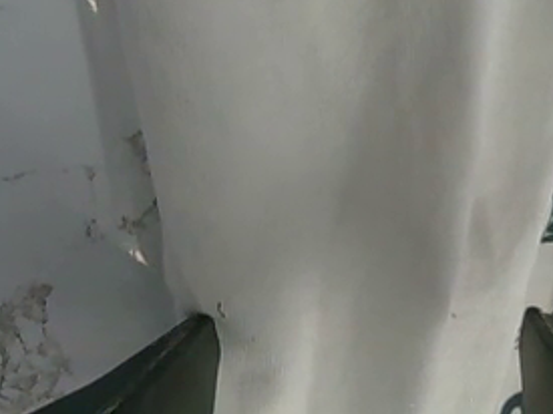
**Question:** distance camera the spot at (x=232, y=222)
**Answer:** 14.5 centimeters.

**Question:** What's the distance to the spot at (x=549, y=404) from the camera position?
**Answer:** 12.0 centimeters.

**Question:** From the camera, how far is the spot at (x=485, y=43)?
**Answer:** 14.6 centimeters.

**Question:** Tell me the distance from the camera to the spot at (x=369, y=133).
**Answer:** 15.2 centimeters.

**Question:** Checking: how far is the spot at (x=334, y=17) from the spot at (x=485, y=43)?
**Answer:** 3.0 centimeters.

**Question:** Compute the depth of the spot at (x=234, y=386) in camera coordinates.
**Answer:** 15.9 centimeters.

**Question:** Find the distance between the spot at (x=111, y=41) and the camera.
**Answer:** 12.7 centimeters.

